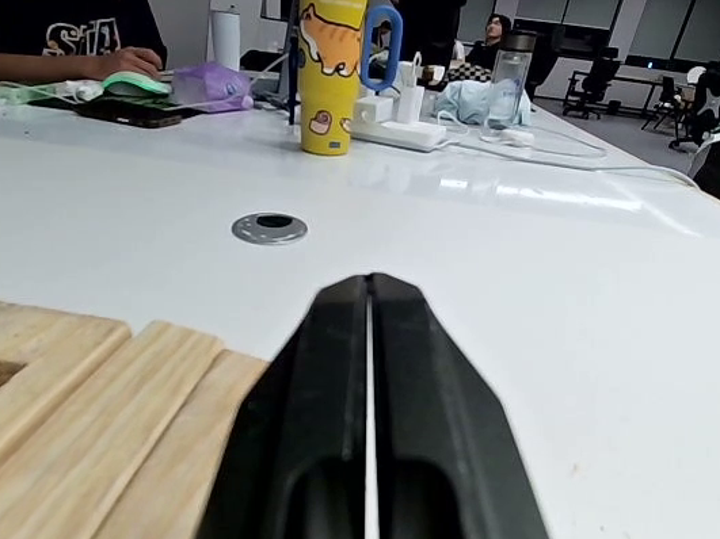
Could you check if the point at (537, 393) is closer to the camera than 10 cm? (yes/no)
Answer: No.
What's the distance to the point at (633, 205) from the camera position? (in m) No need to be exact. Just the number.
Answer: 0.48
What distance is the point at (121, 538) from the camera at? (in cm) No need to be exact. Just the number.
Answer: 10
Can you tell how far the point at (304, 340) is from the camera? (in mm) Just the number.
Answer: 72
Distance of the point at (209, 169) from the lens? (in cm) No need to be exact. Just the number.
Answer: 44
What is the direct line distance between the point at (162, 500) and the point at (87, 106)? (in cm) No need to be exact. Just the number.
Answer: 71
